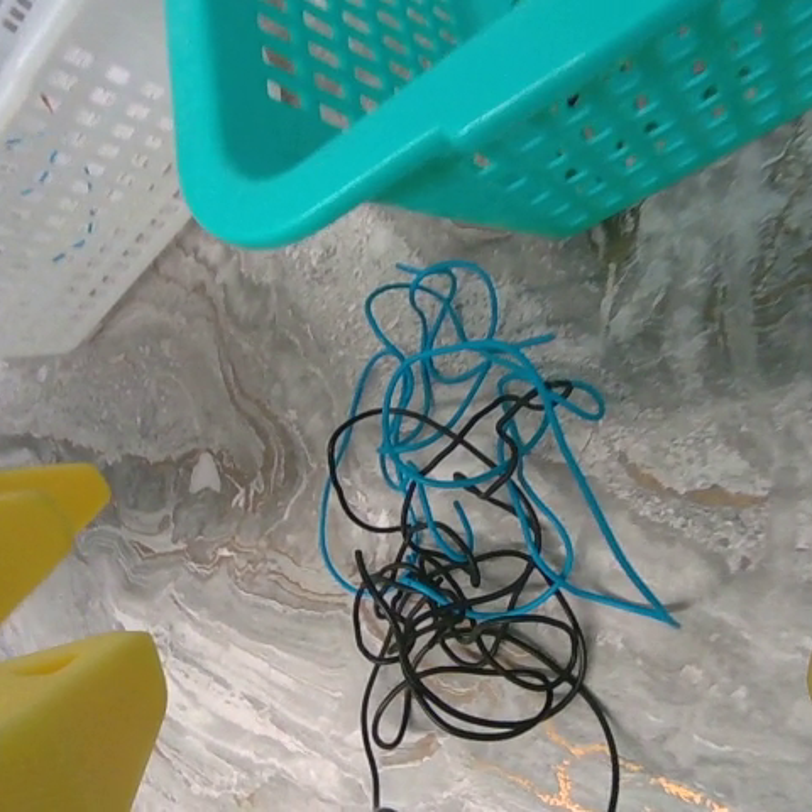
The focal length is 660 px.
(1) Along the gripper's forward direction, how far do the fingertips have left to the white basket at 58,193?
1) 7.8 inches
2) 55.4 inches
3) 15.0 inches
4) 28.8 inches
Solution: 1
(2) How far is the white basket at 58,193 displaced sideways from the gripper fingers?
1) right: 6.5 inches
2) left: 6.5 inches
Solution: 2
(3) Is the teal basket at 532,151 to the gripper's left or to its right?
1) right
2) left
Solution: 1
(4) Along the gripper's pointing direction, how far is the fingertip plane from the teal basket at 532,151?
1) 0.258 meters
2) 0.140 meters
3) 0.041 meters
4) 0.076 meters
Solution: 4
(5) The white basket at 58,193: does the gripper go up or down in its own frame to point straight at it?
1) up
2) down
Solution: 1
